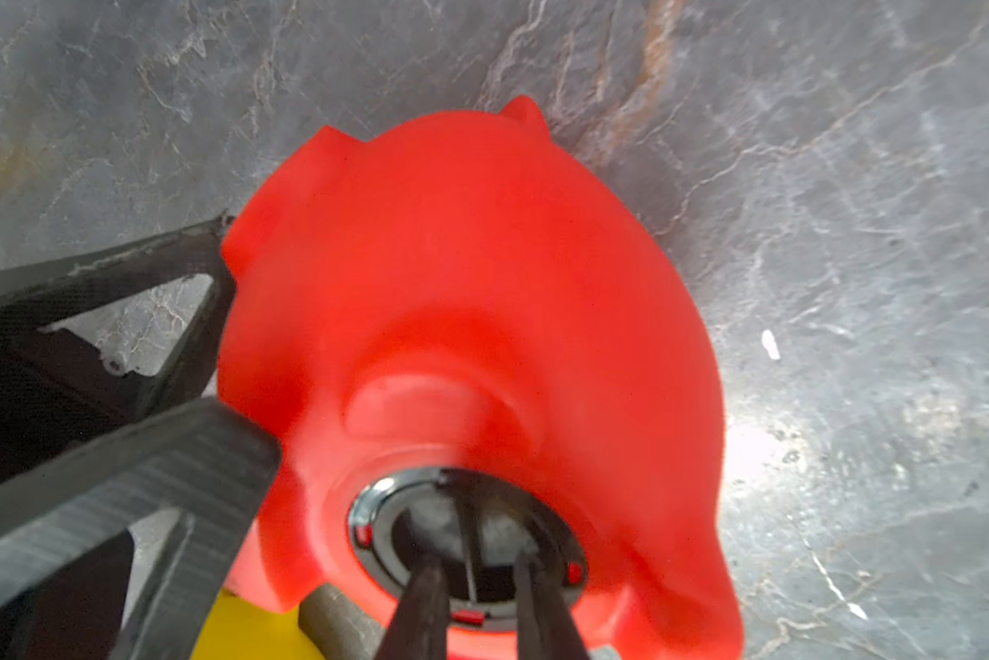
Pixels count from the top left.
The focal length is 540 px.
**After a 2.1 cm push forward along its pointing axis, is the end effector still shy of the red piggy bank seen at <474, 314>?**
no

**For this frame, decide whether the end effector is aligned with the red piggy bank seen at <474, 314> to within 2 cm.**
no

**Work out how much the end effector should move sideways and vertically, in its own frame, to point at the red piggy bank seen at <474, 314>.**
left by 0.1 cm, up by 4.5 cm

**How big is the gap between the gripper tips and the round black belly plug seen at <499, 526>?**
1.2 cm

